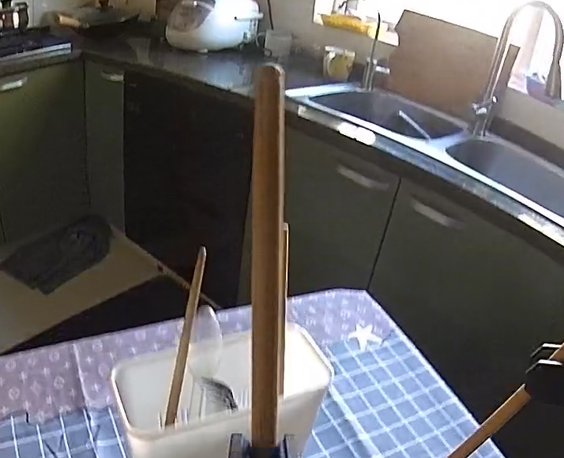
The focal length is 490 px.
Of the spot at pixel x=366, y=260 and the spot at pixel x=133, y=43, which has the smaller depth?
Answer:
spot at pixel x=366, y=260
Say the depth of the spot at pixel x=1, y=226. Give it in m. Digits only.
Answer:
1.68
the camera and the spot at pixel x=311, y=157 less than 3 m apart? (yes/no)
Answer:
Yes.
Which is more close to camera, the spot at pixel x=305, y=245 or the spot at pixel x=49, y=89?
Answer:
spot at pixel x=305, y=245
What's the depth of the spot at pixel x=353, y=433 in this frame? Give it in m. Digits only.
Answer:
0.46
